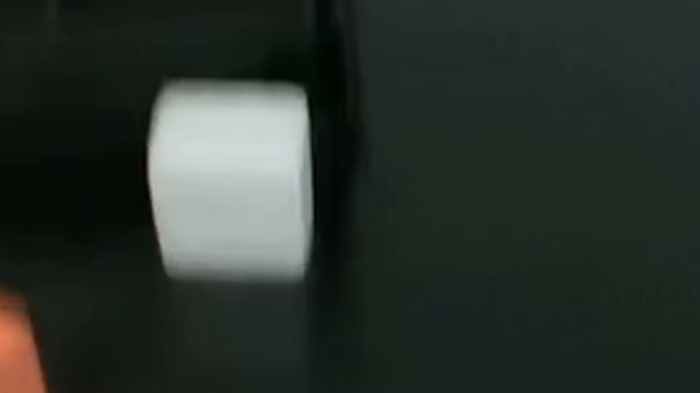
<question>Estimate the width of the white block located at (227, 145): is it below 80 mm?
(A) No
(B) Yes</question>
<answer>(B)</answer>
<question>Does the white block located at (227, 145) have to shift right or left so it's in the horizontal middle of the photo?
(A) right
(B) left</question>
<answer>(A)</answer>
